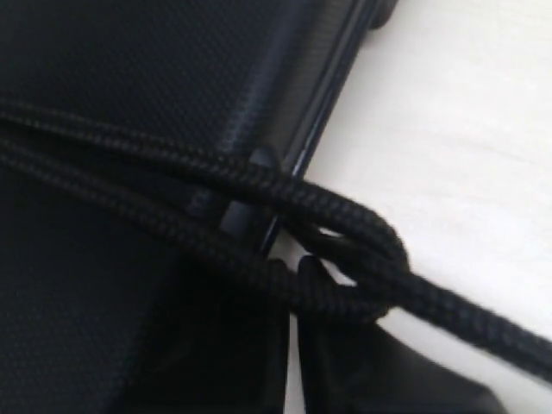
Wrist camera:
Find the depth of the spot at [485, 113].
about 14.1 cm
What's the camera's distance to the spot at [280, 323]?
about 8.3 cm
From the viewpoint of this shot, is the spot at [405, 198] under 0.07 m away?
no
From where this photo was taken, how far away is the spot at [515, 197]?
about 13.3 cm
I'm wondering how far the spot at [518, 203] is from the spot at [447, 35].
about 6.3 cm
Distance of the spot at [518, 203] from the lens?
about 13.3 cm
